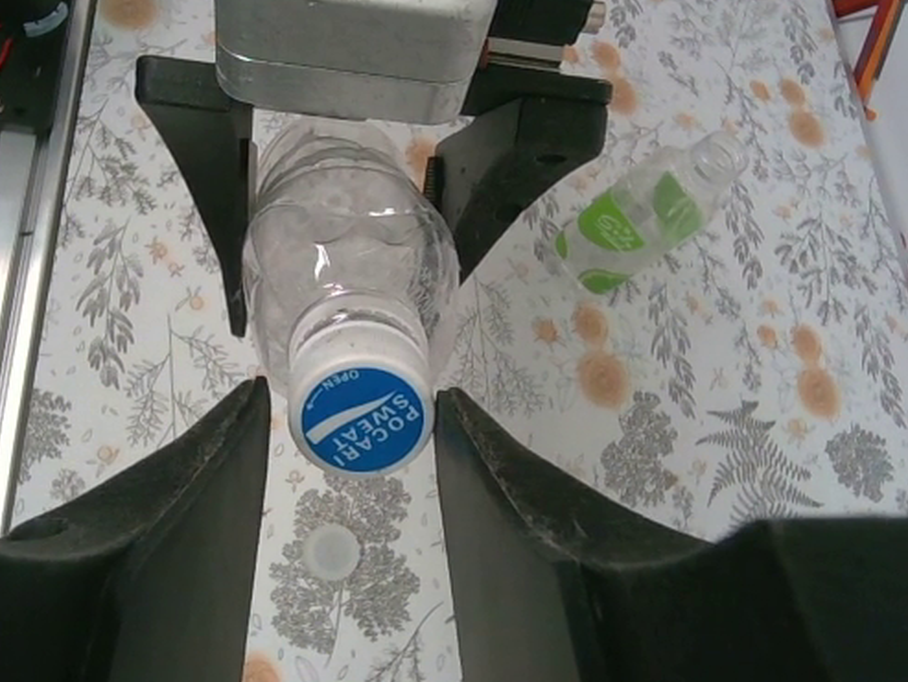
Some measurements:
Scanning the photo from the right edge inward, does the banded bottle at 632,222 show up later than the pale cap at 332,557?
=> No
Turn the picture upside down. Is the banded bottle at 632,222 now to the left or right of the pale cap at 332,557?
=> Left
Suppose both were swapped for identical balls at the same spots. Which ball would appear larger, the blue cap at 360,404 or the pale cap at 332,557?
=> The blue cap
If this photo were rotated 180 degrees, which would then sit nearer the bottom edge, the banded bottle at 632,222 or the blue cap at 360,404?
=> The banded bottle
In a depth image where larger numbers mean farther from the camera, which would have the smaller value, the blue cap at 360,404 or the banded bottle at 632,222?
=> The blue cap
